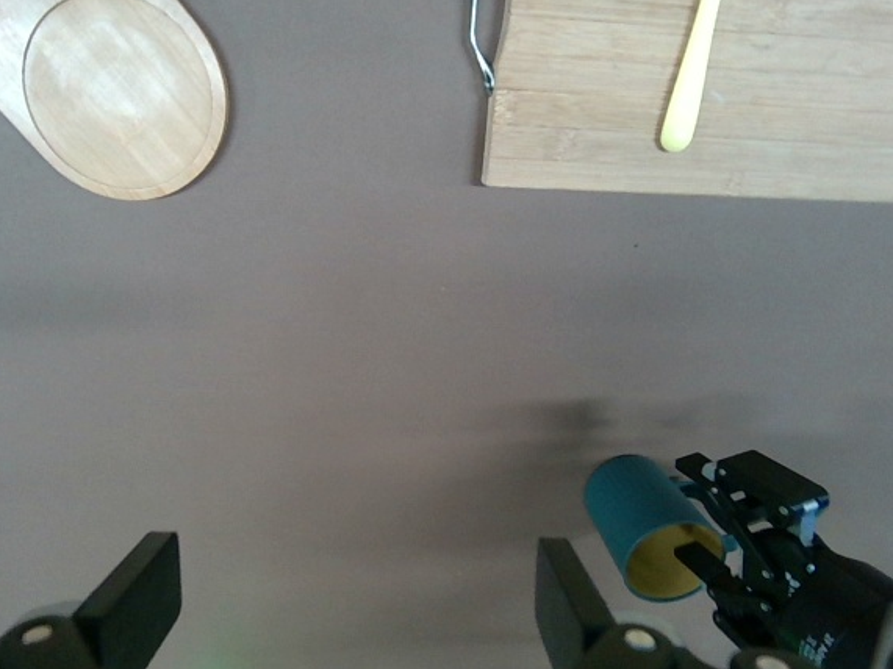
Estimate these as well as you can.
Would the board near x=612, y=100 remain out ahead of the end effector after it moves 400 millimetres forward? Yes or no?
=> no
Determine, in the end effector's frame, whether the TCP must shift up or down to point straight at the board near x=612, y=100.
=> up
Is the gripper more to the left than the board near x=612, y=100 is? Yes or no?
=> yes
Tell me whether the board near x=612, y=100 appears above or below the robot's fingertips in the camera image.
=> above
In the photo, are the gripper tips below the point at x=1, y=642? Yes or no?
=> no
